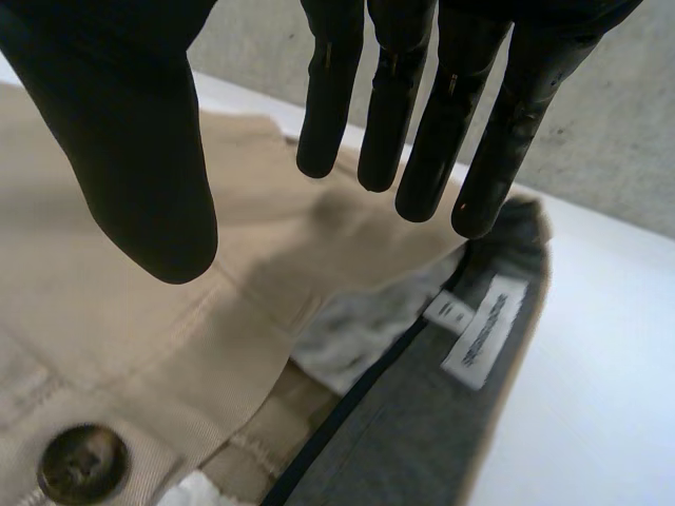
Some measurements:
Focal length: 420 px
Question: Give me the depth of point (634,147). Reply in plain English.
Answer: In this image, the depth of point (634,147) is roughly 48.1 cm.

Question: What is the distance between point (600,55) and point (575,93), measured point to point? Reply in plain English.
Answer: The straight-line distance between point (600,55) and point (575,93) is 4.5 cm.

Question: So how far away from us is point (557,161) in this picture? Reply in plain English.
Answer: Point (557,161) is at a depth of 52.5 cm.

